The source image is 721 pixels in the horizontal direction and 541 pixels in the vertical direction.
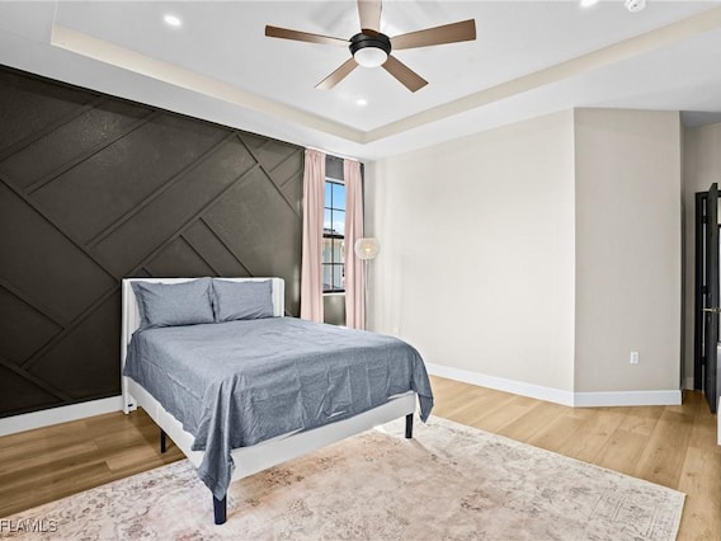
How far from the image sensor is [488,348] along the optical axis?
14.1 feet

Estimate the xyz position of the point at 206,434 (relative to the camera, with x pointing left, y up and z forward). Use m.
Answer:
(0.76, -0.81, 1.97)

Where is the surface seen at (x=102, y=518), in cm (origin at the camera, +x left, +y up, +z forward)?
(130, -125, 204)

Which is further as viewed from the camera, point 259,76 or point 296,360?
point 259,76

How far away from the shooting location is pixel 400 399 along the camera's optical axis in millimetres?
2825

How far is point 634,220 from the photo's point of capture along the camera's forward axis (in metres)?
3.65

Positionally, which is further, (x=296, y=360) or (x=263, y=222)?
(x=263, y=222)

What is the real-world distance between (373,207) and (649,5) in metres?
3.72

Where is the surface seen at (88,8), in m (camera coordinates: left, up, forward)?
(1.74, 1.68, 2.60)

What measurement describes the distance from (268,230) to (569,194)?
10.7ft

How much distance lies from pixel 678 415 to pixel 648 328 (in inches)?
31.1

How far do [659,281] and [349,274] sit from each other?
11.6 feet

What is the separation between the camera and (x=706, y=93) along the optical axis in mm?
3232

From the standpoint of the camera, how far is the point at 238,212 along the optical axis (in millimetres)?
4468

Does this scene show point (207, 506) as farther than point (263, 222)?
No

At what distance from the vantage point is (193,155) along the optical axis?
13.5 ft

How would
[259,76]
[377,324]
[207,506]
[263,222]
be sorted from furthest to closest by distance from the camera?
[377,324] > [263,222] > [259,76] > [207,506]

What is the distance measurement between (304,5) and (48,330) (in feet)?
10.4

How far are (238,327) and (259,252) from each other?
1365 millimetres

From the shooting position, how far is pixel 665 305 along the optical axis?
143 inches

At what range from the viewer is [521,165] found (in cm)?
404

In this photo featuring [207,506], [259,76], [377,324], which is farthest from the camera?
[377,324]

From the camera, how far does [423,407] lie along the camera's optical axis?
2923mm
